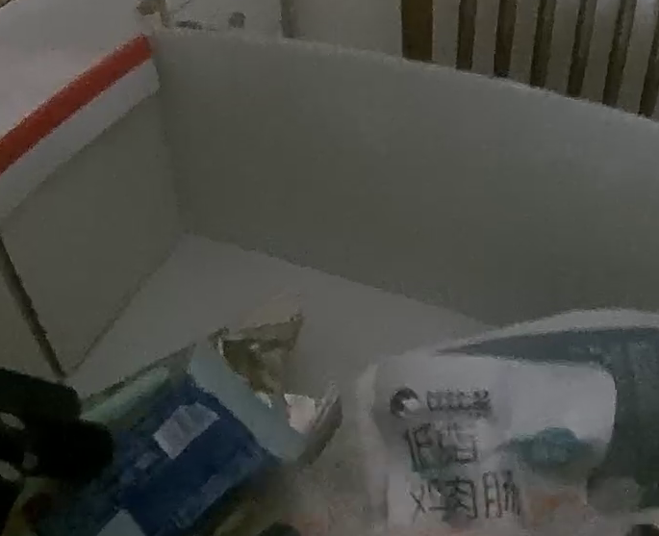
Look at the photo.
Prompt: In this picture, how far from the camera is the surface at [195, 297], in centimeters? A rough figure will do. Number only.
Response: 32

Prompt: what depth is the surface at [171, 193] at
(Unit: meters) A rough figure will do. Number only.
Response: 0.32

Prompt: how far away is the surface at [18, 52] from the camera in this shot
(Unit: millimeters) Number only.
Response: 558

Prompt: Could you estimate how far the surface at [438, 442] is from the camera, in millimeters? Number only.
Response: 196

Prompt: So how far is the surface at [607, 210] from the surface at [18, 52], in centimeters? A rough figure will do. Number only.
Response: 52

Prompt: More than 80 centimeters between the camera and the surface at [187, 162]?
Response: No

